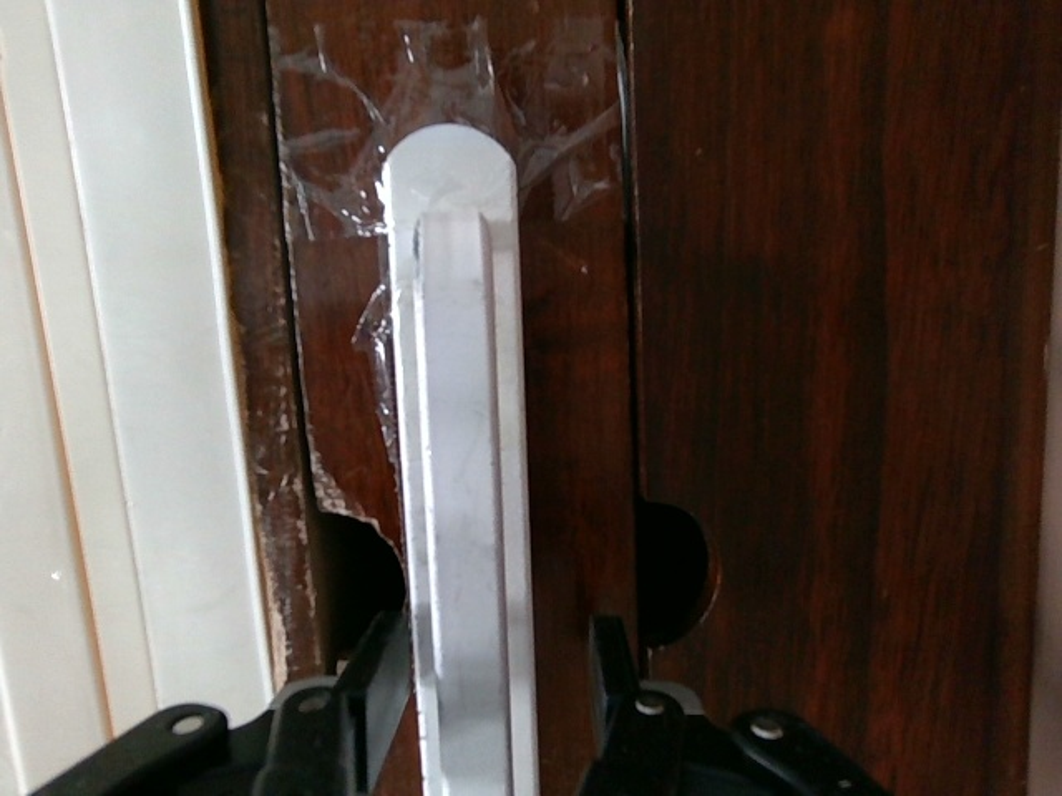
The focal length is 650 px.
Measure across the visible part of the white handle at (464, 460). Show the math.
Real span ≈ 3.0 cm
Edges: (401, 464), (527, 458)
Span in the image = √((527 − 401)² + (464 − 458)²) = 126 px
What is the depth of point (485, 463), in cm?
13.2
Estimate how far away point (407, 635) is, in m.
0.160
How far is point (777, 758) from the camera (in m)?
0.097
